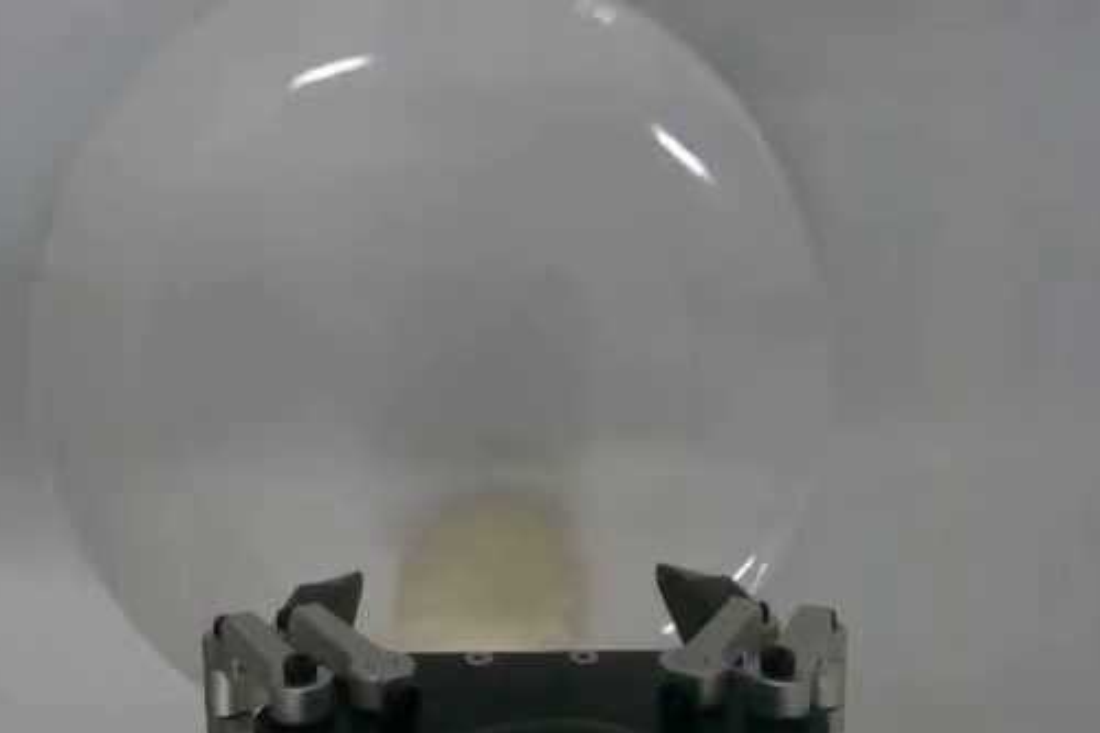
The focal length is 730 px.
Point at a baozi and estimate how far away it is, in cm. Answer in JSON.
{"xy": [496, 569], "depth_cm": 31.5}
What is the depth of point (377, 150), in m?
0.287
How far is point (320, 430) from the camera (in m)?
0.297
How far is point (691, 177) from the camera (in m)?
0.304
